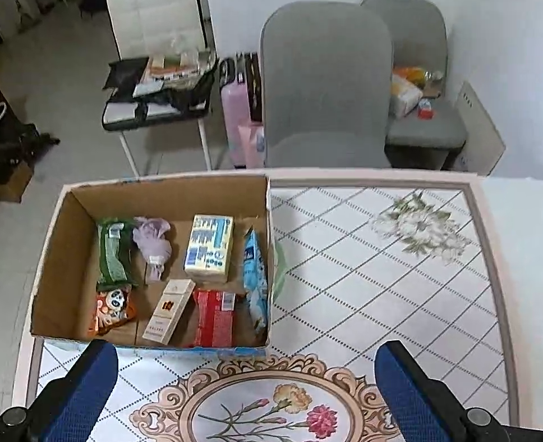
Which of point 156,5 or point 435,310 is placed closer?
point 435,310

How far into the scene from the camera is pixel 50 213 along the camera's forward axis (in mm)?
1491

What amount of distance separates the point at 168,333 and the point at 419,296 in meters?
0.39

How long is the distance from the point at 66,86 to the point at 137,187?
229.9cm

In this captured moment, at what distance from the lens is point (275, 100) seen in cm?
98.3

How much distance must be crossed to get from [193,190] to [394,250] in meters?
0.34

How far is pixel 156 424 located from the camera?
410 millimetres

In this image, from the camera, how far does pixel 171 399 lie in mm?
431

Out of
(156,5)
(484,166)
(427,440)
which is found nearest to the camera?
(427,440)

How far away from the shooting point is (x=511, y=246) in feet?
1.82

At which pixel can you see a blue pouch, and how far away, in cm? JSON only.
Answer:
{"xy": [256, 280], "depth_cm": 49.6}

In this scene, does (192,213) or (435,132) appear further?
(435,132)

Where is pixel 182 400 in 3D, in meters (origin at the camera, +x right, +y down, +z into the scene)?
(-0.123, 0.253, 0.432)

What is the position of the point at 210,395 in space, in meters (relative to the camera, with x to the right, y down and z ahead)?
(-0.083, 0.243, 0.436)

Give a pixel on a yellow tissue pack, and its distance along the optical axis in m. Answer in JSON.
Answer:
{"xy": [211, 246], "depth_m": 0.501}

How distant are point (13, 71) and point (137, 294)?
338.1 centimetres

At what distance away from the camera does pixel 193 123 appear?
1772mm

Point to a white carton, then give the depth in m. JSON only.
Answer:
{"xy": [169, 311], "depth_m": 0.468}

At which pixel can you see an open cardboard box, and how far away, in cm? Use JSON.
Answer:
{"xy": [51, 255], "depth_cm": 44.8}

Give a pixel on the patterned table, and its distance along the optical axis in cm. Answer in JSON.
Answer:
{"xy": [388, 294], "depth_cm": 51.4}

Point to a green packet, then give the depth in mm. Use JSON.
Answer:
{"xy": [114, 252], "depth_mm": 492}

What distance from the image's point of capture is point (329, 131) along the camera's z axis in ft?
3.53

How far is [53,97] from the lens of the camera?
81.04 inches
